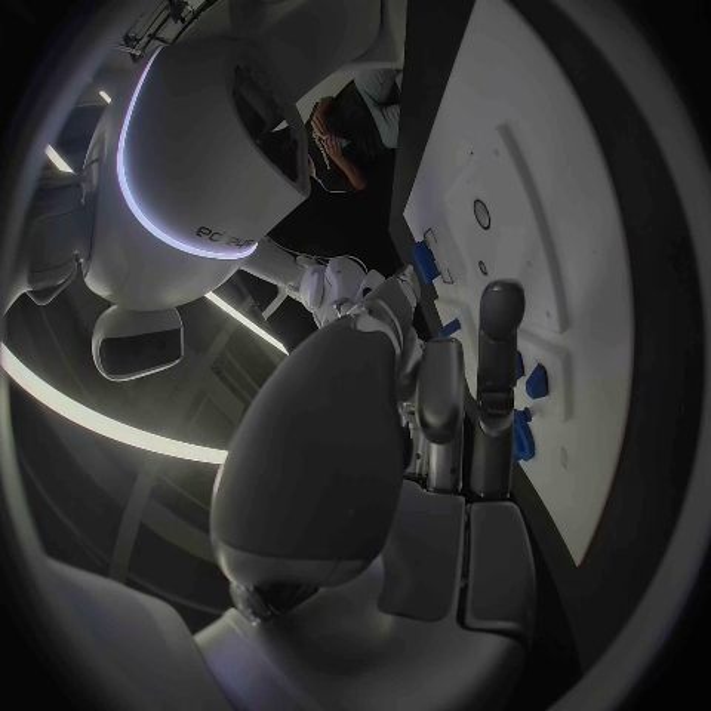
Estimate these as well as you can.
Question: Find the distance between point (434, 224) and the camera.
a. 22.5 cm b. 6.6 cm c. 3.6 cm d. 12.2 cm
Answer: a. 22.5 cm

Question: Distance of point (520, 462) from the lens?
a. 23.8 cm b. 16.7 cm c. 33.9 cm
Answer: a. 23.8 cm

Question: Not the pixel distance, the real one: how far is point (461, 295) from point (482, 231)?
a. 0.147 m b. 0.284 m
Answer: a. 0.147 m

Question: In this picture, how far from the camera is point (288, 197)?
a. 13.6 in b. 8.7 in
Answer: b. 8.7 in

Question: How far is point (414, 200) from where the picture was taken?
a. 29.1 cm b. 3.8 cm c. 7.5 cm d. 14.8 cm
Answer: a. 29.1 cm

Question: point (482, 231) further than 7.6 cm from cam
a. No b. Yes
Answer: b. Yes

